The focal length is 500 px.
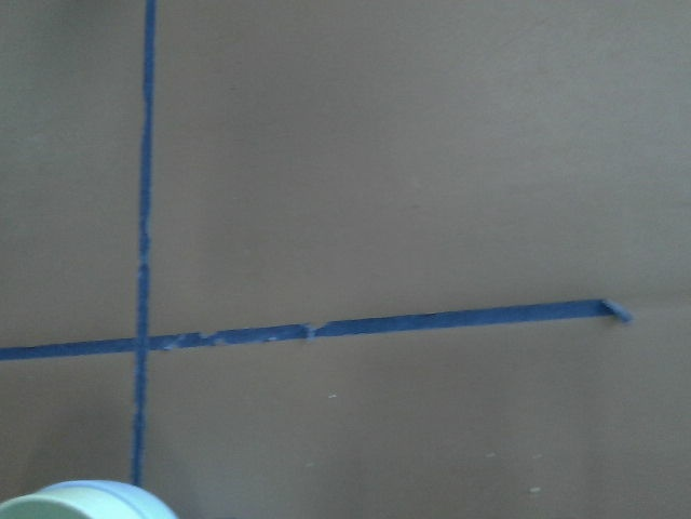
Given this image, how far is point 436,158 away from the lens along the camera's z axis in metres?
0.329

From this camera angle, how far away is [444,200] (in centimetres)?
32.4

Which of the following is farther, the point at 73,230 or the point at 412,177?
the point at 73,230

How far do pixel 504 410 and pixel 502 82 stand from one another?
0.208 meters

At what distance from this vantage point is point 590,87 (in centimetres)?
31.3

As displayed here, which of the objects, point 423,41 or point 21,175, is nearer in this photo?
point 423,41

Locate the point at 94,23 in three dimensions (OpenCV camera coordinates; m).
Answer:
(-0.213, -0.199, 0.422)

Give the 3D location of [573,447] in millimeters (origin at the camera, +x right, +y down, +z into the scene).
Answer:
(130, 108, 283)

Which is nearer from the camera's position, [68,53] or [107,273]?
[107,273]

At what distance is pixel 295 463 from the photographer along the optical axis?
12.59 inches

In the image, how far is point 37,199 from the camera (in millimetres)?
406

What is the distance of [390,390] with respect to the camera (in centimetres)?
31.3

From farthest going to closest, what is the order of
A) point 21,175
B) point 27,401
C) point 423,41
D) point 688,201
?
point 21,175 > point 27,401 > point 423,41 > point 688,201

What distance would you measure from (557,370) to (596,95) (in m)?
0.171

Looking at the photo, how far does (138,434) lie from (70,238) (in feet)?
0.530

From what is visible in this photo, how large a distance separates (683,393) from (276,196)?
0.276m

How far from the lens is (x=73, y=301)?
38.1 centimetres

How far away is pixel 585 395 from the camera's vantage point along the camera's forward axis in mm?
285

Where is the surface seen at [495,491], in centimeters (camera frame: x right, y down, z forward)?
(8.7, 13.6, 28.9)

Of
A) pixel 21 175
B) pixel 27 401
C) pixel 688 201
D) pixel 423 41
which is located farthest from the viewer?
pixel 21 175

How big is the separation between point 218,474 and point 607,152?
0.322 m

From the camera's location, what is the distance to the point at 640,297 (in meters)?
0.287

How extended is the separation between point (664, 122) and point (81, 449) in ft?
1.459
